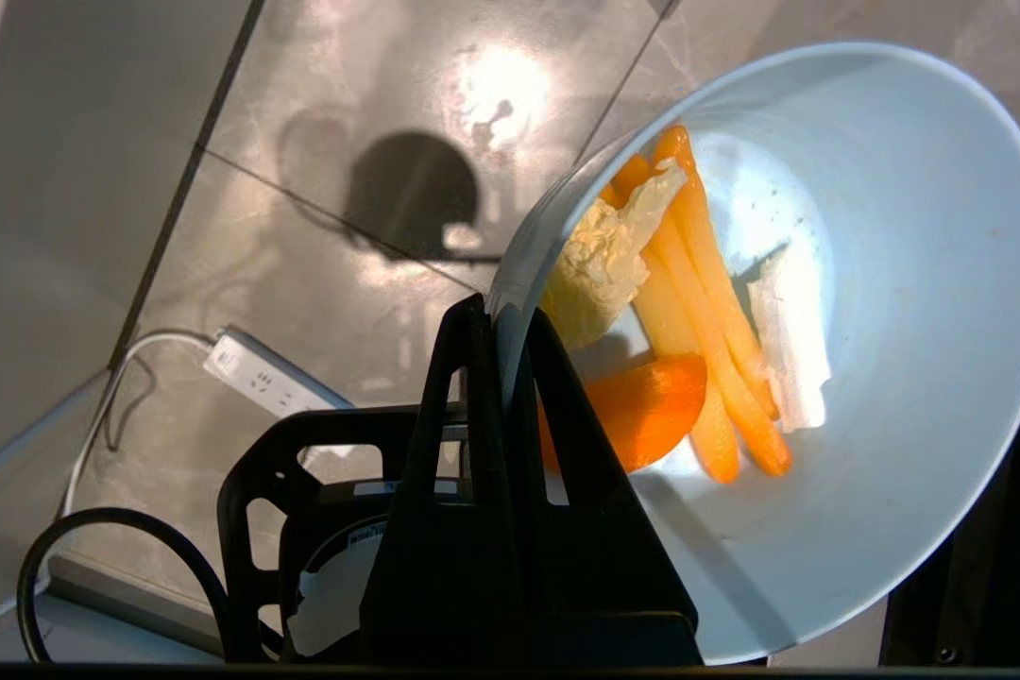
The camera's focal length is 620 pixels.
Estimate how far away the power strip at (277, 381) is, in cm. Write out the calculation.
Actual size ≈ 6.3 cm
Endpoints: (262, 406), (290, 363)
Size in the image = √((290 − 262)² + (406 − 363)²) = 51 px
Depth = focal length × actual size ÷ size in the image = 620 × 6.3 ÷ 51 = 76.6 cm
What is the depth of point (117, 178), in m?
0.465
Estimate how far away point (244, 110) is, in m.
0.662
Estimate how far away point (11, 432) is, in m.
0.506
